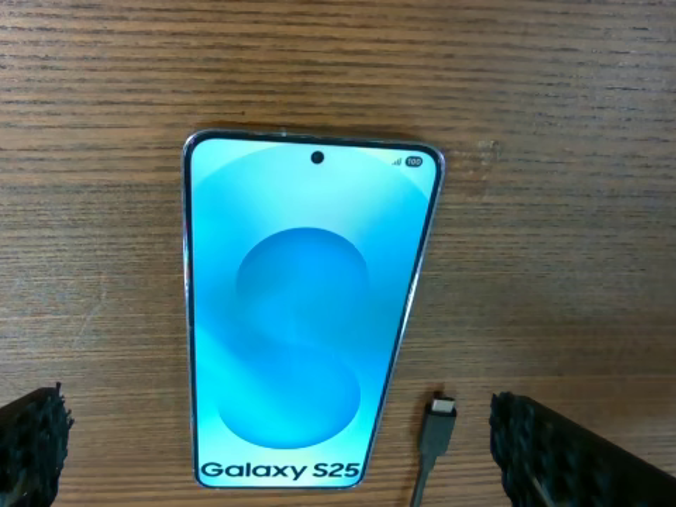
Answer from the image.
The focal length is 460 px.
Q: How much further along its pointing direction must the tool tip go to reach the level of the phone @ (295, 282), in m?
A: About 0.050 m
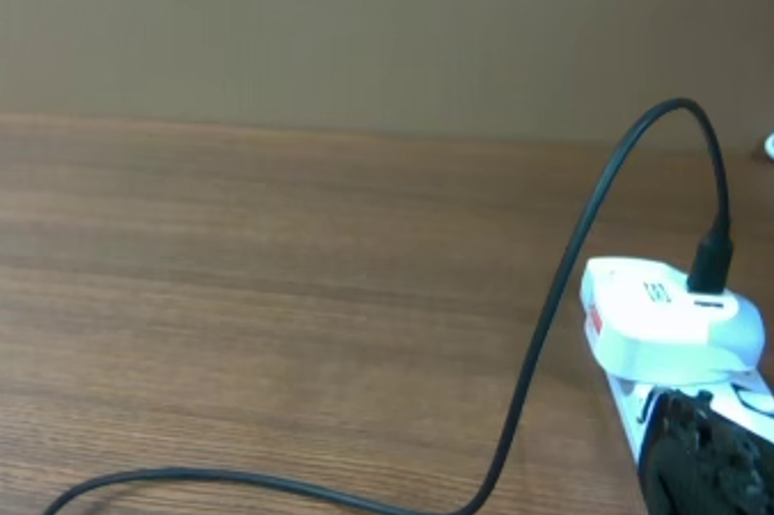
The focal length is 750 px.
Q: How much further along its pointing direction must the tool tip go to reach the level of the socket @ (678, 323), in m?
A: About 0.196 m
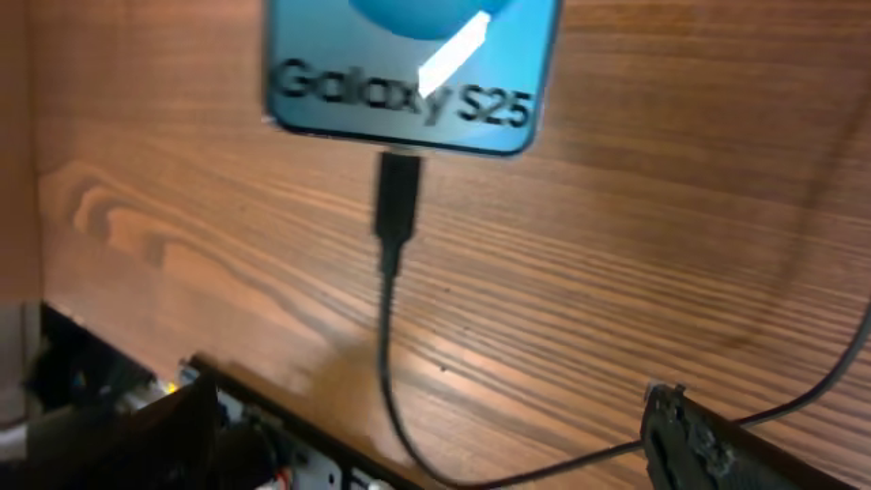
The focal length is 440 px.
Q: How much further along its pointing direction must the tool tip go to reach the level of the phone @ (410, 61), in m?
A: About 0.038 m
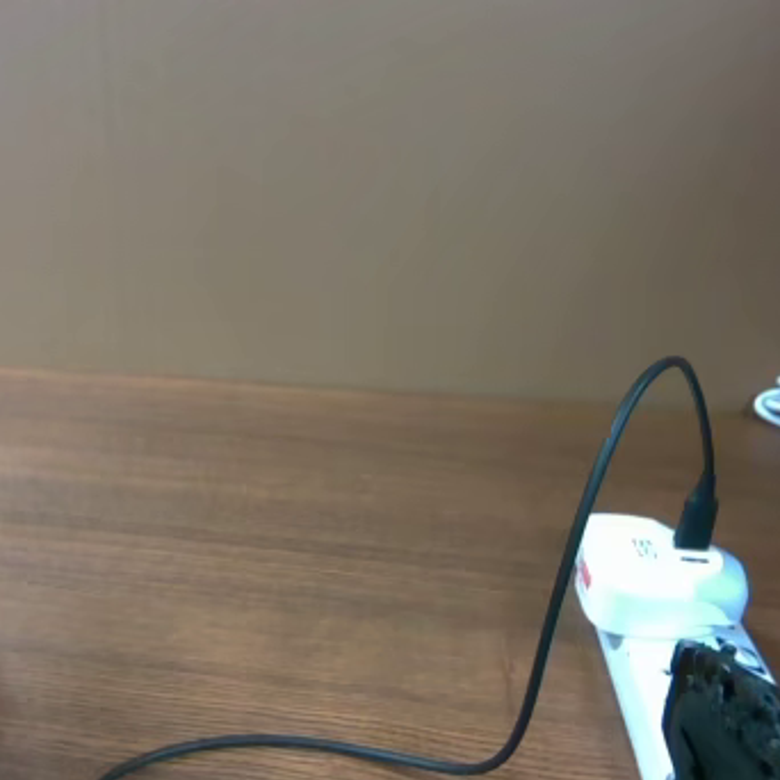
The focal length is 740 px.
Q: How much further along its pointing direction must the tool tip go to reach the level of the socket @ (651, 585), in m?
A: About 0.198 m
